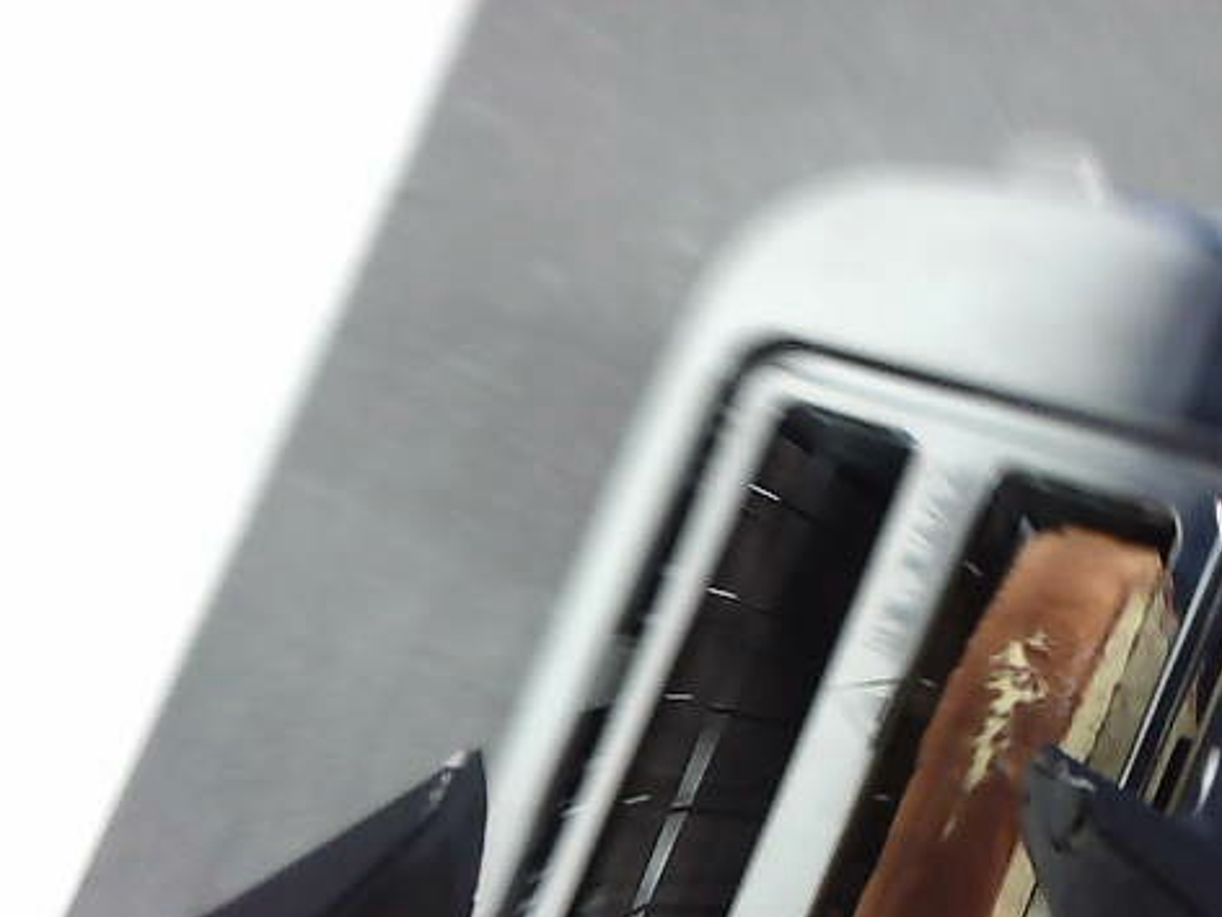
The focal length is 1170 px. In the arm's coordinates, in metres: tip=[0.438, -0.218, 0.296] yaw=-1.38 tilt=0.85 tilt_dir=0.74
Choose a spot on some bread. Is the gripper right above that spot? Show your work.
Bread: pixel (987, 814)
Spot straight below the gripper: (930, 831)
Offset right in the image ≈ 0.008 m
Offset up in the image ≈ 0.001 m
Image right, in the arm's axes = (cos(yaw), sin(yaw)) = (cos(-1.38), sin(-1.38)) = (0.190, -0.982)
Image up, in the arm's axes = (-sin(yaw), cos(yaw)) = (0.982, 0.190)
Move = offset right * image right + offset up * image up = 0.008 * (0.190, -0.982) + 0.001 * (0.982, 0.190) = (0.003, -0.008) m
New position = tip + move = (0.438, -0.218) + (0.003, -0.008) = (0.441, -0.226) m
Distance to move = sqrt(0.003^2 + (-0.008)^2) = 0.009 m
Lined up (within 0.02 m)? 0.009 < 0.02, so yes
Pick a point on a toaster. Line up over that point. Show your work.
Toaster: pixel (1000, 270)
Spot straight below the gripper: (930, 831)
Offset right in the image ≈ 0.004 m
Offset up in the image ≈ 0.116 m
Image right, in the arm's axes = (cos(yaw), sin(yaw)) = (cos(-1.38), sin(-1.38)) = (0.190, -0.982)
Image up, in the arm's axes = (-sin(yaw), cos(yaw)) = (0.982, 0.190)
Move = offset right * image right + offset up * image up = 0.004 * (0.190, -0.982) + 0.116 * (0.982, 0.190) = (0.115, 0.018) m
New position = tip + move = (0.438, -0.218) + (0.115, 0.018) = (0.553, -0.200) m
Distance to move = sqrt(0.115^2 + 0.018^2) = 0.116 m
Lined up to begin with (within 0.02 m)? 0.116 >= 0.02, so no
